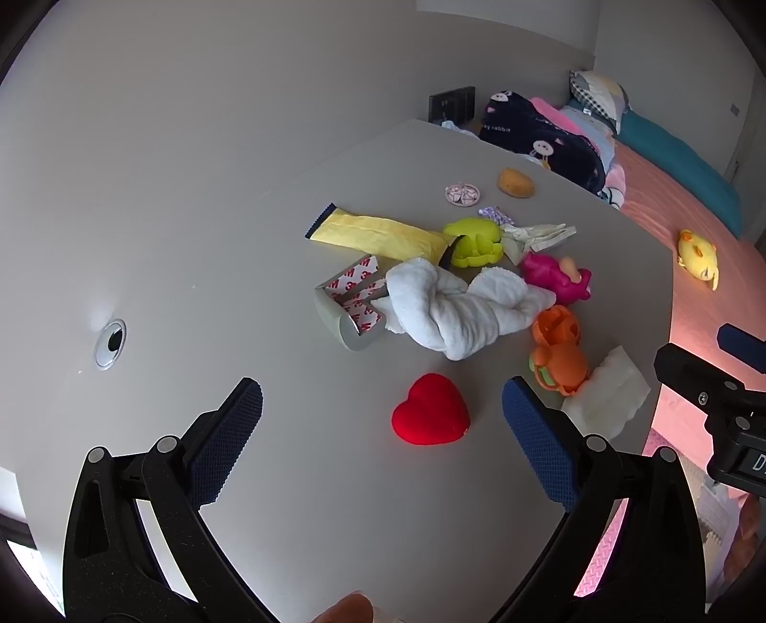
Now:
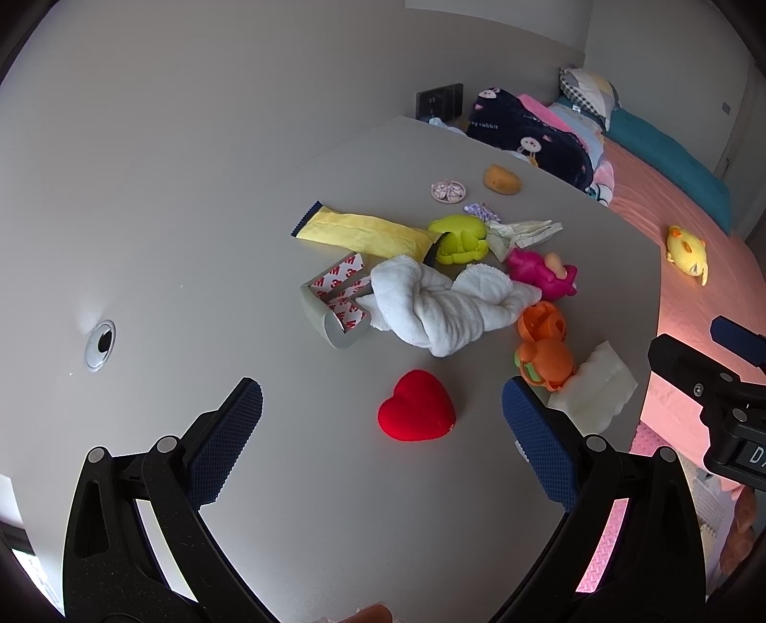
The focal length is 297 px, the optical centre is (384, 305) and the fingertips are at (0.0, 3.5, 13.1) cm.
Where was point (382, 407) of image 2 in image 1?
[396, 411]
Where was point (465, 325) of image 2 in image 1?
[481, 329]
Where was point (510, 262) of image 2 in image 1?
[524, 266]
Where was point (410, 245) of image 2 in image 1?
[425, 247]
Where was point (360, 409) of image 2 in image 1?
[373, 412]
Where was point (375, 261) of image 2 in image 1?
[390, 263]
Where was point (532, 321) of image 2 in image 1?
[546, 325]
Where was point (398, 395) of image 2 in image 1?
[412, 398]
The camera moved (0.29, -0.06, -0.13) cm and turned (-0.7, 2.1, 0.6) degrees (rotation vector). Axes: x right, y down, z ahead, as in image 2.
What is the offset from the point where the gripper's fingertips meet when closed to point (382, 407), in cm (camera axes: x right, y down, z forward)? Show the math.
Same point in image 1: (396, 411)
Lens distortion: small
With the camera's turn undone = (396, 411) rotated by (0.7, -2.1, -0.6) degrees = (386, 407)
Disparity in x = 386 − 382 = 4 px, too small to triangulate
Estimated depth ≈ 17.6 cm
Right of the camera ≈ -0.1 cm
Down from the camera ≈ 6.4 cm
From the fingertips = (right, down, depth) − fingertips = (-0.1, 6.4, 17.6) − (0.0, 3.5, 13.1) = (-0.1, 2.9, 4.5) cm
Between the fingers? no
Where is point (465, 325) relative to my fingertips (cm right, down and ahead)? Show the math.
Same point in image 1: (481, 329)
Lens distortion: small
With the camera's turn undone = (481, 329) rotated by (0.7, -2.1, -0.6) degrees = (469, 324)
Disparity in x = 469 − 465 = 4 px, too small to triangulate
Estimated depth ≈ 18.6 cm
Right of the camera = (x − centre x) × depth ÷ focal length = (465 − 384) × 18.6 ÷ 297 = 5.1 cm
Down from the camera = (y − centre y) × depth ÷ focal length = (325 − 305) × 18.6 ÷ 297 = 1.3 cm
From the fingertips = (right, down, depth) − fingertips = (5.1, 1.3, 18.6) − (0.0, 3.5, 13.1) = (5.1, -2.2, 5.5) cm
Between the fingers? no
